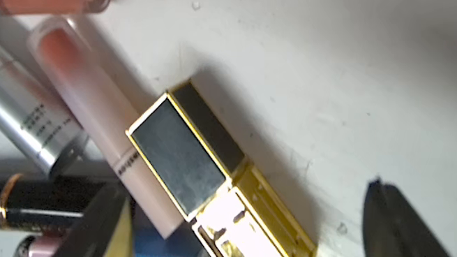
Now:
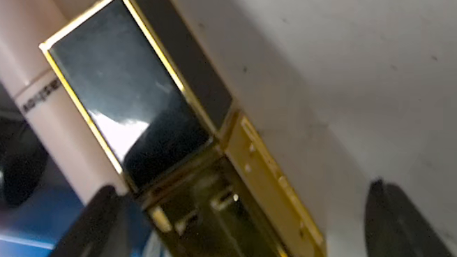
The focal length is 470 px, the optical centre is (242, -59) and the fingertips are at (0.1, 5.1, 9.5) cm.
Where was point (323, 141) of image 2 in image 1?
[306, 179]
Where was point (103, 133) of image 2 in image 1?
[165, 182]
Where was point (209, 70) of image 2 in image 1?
[227, 137]
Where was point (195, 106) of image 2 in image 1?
[216, 159]
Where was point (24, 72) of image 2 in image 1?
[117, 150]
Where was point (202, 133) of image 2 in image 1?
[222, 177]
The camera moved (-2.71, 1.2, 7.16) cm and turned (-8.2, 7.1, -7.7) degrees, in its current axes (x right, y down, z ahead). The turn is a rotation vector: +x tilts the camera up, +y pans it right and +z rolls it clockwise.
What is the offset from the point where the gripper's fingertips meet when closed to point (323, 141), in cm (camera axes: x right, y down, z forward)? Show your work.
In image 1: (306, 179)
Lens distortion: small
With the camera's turn undone = (306, 179) rotated by (8.2, -7.1, 7.7) degrees = (219, 101)
Shift in x = 219 - 323 = -104 px
Pixels from centre = 219 - 242 = -23 px
Depth = (focal length * move right - pixels from centre * move ahead) / shift = (470 * (-2.71) - (-23) * 7.16) / (-104) = (-1273.7 - (-164.68)) / (-104) = -1109.02 / (-104) = 10.7 cm
Right of the camera ~ 1.8 cm
Down from the camera ~ 4.2 cm
Offset = (right, down, depth) - fingertips = (1.8, 4.2, 10.7) - (0.1, 5.1, 9.5) = (1.7, -0.9, 1.2) cm
Between the fingers? maybe
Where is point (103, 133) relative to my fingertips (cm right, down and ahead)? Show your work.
In image 1: (165, 182)
Lens distortion: small, but non-square pixels can throw off triangulation
Estimated depth ~ 9.7 cm
Right of the camera ~ -2.9 cm
Down from the camera ~ 3.7 cm
Offset = (right, down, depth) - fingertips = (-2.9, 3.7, 9.7) - (0.1, 5.1, 9.5) = (-3.0, -1.4, 0.2) cm
Between the fingers? maybe
